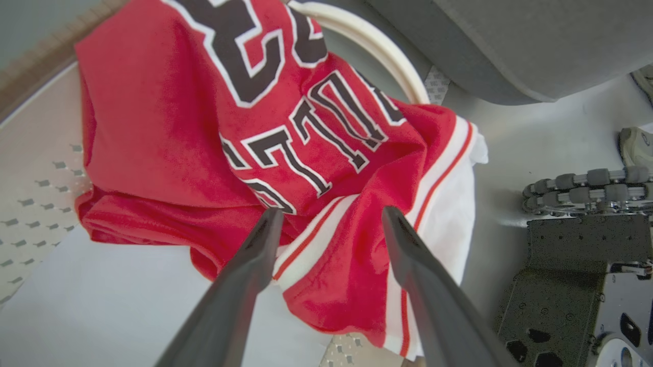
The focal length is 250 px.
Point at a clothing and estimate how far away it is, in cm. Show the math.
Position in the image: (239, 125)
Edges: (82, 78), (470, 234)
Size in the image = √((470 − 82)² + (234 − 78)²) = 418 px
Physical size ≈ 21.8 cm
Distance = focal length × physical size ÷ size in the image = 250 × 21.8 ÷ 418 = 13.0 cm
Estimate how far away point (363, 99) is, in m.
0.142
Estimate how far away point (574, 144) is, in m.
0.499
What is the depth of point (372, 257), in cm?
13.9
